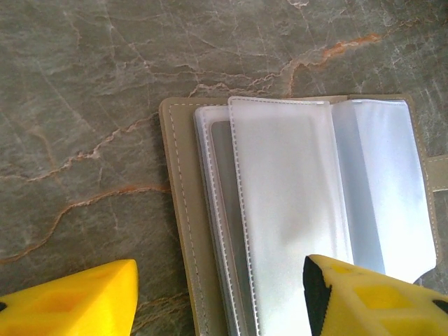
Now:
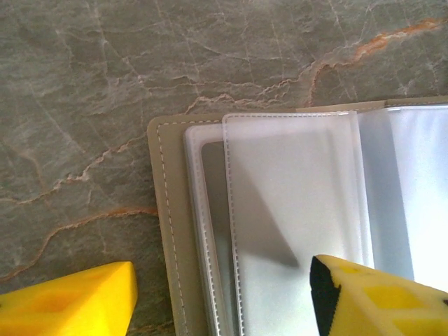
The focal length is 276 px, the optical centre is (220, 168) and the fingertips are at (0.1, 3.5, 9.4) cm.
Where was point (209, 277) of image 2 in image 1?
[221, 243]
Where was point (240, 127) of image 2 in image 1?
[243, 109]
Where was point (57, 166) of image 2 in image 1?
[67, 144]
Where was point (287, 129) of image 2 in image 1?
[279, 114]
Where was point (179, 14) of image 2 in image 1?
[179, 8]
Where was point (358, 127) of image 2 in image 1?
[331, 115]
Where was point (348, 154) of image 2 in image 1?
[325, 138]
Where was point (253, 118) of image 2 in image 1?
[252, 102]
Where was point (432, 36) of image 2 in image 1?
[376, 47]
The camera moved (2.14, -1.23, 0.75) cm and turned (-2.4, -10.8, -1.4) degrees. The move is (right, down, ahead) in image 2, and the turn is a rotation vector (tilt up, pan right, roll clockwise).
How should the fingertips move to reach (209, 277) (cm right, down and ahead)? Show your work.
In image 1: (221, 243)
Lens distortion: small
Corrected for the turn = (221, 243) rotated by (2.4, 10.8, 1.4) degrees = (272, 233)
Disparity in x = 272 - 209 = 63 px
Pixels from centre = 272 - 220 = 52 px
Depth = (focal length * move right - pixels from centre * move ahead) / disparity = (276 * 2.14 - 52 * 0.75) / 63 = (590.64 - 39) / 63 = 551.64 / 63 = 8.8 cm
Right of the camera = (x - centre x) * depth / focal length = (209 - 220) * 8.8 / 276 = -0.4 cm
Down from the camera = (y - centre y) * depth / focal length = (277 - 168) * 8.8 / 276 = 3.5 cm
Offset = (right, down, depth) - fingertips = (-0.4, 3.5, 8.8) - (0.1, 3.5, 9.4) = (-0.5, 0.0, -0.6) cm
Between the fingers? yes
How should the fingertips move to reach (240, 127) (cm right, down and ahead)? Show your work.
In image 1: (243, 109)
Lens distortion: small
Corrected for the turn = (243, 109) rotated by (2.4, 10.8, 1.4) degrees = (299, 96)
Disparity in x = 299 - 240 = 59 px
Pixels from centre = 299 - 220 = 79 px
Depth = (focal length * move right - pixels from centre * move ahead) / disparity = (276 * 2.14 - 79 * 0.75) / 59 = (590.64 - 59.25) / 59 = 531.39 / 59 = 9.0 cm
Right of the camera = (x - centre x) * depth / focal length = (240 - 220) * 9.0 / 276 = 0.7 cm
Down from the camera = (y - centre y) * depth / focal length = (127 - 168) * 9.0 / 276 = -1.3 cm
Offset = (right, down, depth) - fingertips = (0.7, -1.3, 9.0) - (0.1, 3.5, 9.4) = (0.6, -4.8, -0.4) cm
Between the fingers? no
